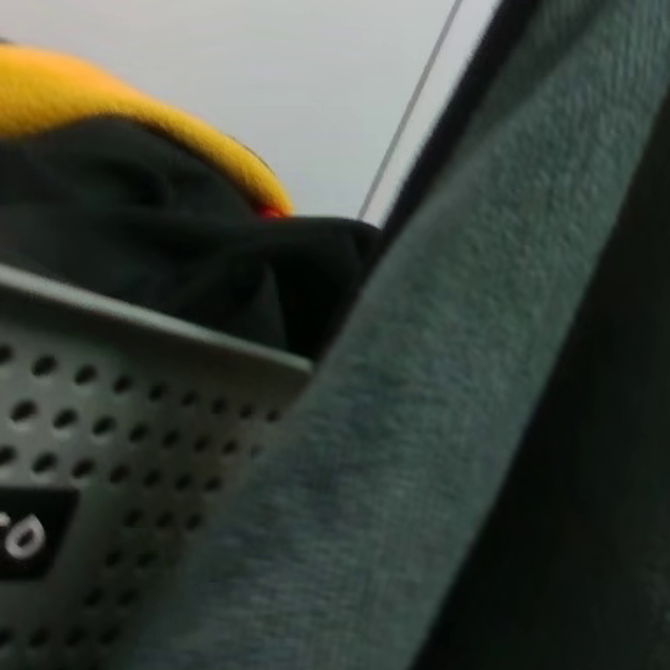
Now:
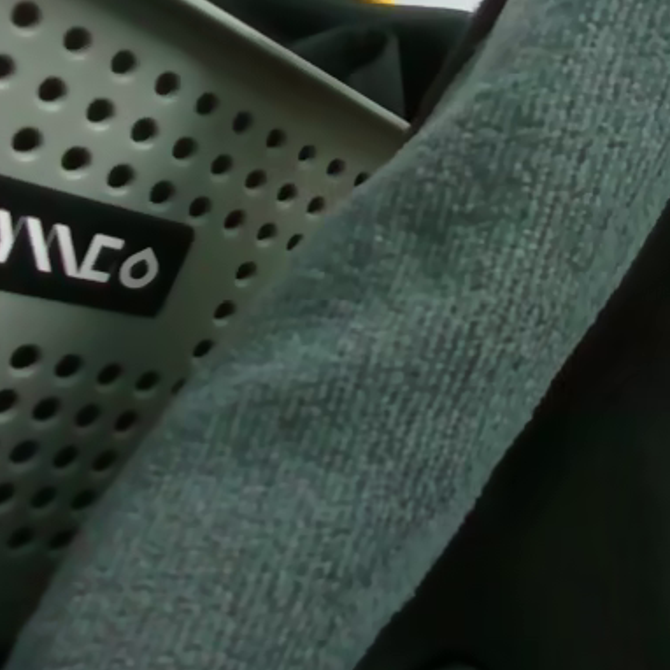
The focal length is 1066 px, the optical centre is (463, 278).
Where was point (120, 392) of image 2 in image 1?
[13, 654]
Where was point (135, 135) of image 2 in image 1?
[14, 417]
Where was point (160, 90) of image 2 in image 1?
[37, 372]
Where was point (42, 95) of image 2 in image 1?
out of view
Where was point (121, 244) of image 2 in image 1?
[5, 518]
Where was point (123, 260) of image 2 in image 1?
[7, 532]
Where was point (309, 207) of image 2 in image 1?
[197, 447]
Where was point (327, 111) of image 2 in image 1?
[206, 360]
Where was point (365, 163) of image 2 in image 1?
[249, 398]
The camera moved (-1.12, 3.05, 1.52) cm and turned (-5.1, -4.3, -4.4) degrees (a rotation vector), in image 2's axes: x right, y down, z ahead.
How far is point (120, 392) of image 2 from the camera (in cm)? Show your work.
Same point in image 1: (13, 654)
Lens distortion: small
Corrected for the turn = (13, 654) rotated by (5.1, 4.3, 4.4) degrees = (92, 511)
Parallax in y = 511 - 392 = 119 px
Pixels from centre = 511 - 278 = 233 px
Depth = (focal length × move down - pixels from centre × move ahead) / parallax = (1066 × 3.05 - 233 × 1.52) / 119 = (3251.3 - 354.16) / 119 = 2897.14 / 119 = 24.3 cm
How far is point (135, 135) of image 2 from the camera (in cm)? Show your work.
Same point in image 1: (14, 417)
Lens distortion: small
Corrected for the turn = (14, 417) rotated by (5.1, 4.3, 4.4) degrees = (102, 288)
Parallax in y = 288 - 135 = 153 px
Pixels from centre = 288 - 278 = 10 px
Depth = (focal length × move down - pixels from centre × move ahead) / parallax = (1066 × 3.05 - 10 × 1.52) / 153 = (3251.3 - 15.2) / 153 = 3236.1 / 153 = 21.2 cm
